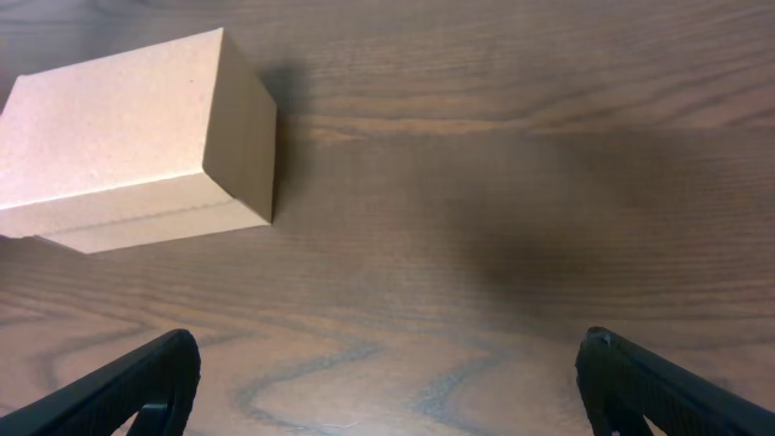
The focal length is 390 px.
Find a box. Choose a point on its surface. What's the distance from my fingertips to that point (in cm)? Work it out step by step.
Where the fingertips would meet: at (383, 360), depth ≈ 9.5 cm
Box: at (138, 127), depth ≈ 27.9 cm
Ahead = object depth − fingertip depth = 27.9 − 9.5 = 18.4 cm
Right of the fingertips ≈ -17.5 cm
Down from the fingertips ≈ -9.8 cm
Straight-line distance = √(ahead² + right² + down²) = √(18.4² + (-17.5)² + (-9.8)²) = 27.2 cm
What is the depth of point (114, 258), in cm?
36.3
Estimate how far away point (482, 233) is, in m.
0.299
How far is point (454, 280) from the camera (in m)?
0.289
